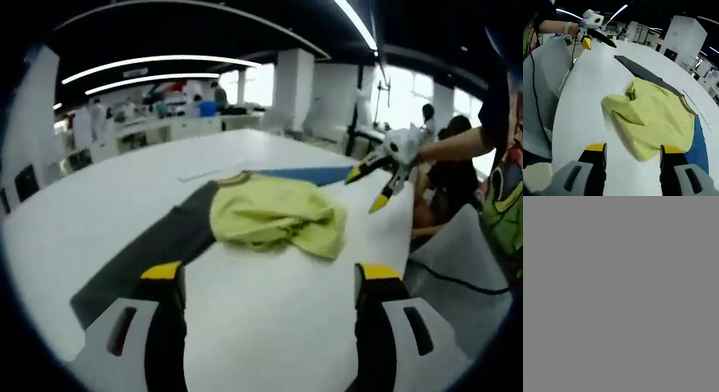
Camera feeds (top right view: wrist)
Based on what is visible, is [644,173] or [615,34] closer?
[644,173]

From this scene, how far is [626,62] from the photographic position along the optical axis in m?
0.475

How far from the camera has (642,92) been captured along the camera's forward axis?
0.244 meters

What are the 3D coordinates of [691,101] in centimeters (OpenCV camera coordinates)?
(36.7, 1.2, 34.1)

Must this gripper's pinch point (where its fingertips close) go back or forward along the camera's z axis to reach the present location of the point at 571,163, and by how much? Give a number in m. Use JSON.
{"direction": "back", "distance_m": 0.071}

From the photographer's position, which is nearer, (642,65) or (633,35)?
(642,65)

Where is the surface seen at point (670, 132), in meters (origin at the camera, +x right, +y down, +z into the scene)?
(0.125, 0.089, 0.183)

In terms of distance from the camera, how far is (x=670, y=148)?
0.078 m

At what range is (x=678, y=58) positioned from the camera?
6.625 feet

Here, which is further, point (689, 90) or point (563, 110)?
point (689, 90)

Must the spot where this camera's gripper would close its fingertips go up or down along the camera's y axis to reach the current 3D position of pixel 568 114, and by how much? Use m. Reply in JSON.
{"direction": "up", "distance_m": 0.027}

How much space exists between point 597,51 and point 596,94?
490mm

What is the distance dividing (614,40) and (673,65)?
40.62 inches

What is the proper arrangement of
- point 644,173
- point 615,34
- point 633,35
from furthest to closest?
point 633,35 > point 615,34 > point 644,173

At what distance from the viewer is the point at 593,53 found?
0.520 m

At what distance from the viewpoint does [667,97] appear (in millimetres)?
293

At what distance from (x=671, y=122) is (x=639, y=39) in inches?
243.17

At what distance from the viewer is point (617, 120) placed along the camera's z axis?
181mm

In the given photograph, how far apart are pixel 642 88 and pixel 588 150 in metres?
0.237

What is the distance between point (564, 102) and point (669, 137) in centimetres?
28.7

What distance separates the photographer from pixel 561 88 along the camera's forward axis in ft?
0.775

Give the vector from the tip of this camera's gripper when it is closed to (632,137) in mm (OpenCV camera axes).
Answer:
(-8, 12, 31)

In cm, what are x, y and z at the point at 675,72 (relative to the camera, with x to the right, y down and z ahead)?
(46.0, -22.8, 61.2)

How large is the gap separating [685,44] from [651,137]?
2.997 m

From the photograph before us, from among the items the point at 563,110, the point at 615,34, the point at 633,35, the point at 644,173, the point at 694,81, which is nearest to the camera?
the point at 644,173

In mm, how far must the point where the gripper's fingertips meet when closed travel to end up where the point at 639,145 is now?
39

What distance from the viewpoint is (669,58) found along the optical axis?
2.135 meters
